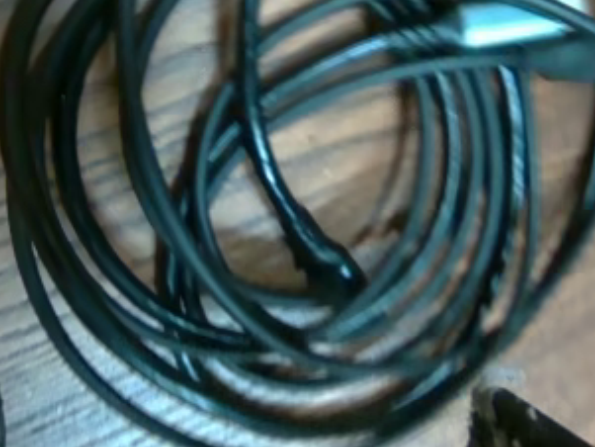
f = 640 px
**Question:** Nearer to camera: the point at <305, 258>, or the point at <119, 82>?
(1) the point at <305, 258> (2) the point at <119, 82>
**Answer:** 2

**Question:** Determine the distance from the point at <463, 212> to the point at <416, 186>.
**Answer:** 1.5 cm

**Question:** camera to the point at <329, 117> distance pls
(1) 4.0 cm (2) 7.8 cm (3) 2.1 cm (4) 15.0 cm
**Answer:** 4

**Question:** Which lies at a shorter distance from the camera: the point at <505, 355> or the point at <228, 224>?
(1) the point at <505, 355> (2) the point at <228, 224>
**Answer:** 2

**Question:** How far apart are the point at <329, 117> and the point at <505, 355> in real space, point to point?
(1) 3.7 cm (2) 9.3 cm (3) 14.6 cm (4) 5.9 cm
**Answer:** 2

